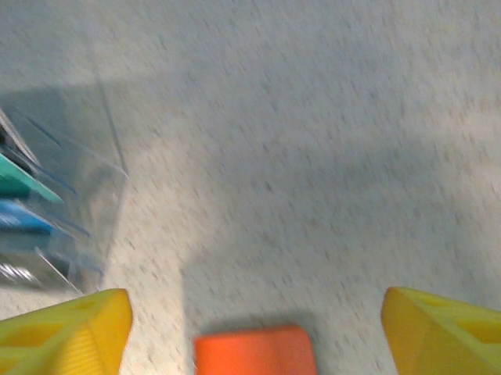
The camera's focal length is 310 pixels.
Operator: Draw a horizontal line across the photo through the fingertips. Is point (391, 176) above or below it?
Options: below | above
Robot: above
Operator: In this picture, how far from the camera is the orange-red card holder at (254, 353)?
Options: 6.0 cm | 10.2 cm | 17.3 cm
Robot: 17.3 cm
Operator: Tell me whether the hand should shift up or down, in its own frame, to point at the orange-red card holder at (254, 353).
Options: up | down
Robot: down
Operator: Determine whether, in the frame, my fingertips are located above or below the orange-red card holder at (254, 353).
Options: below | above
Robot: above
